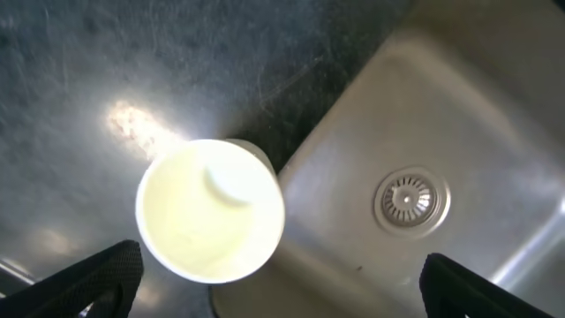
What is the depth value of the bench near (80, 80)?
0.216 m.
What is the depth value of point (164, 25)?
0.211 m.
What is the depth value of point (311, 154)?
0.230 m.
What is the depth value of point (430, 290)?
0.094 m.
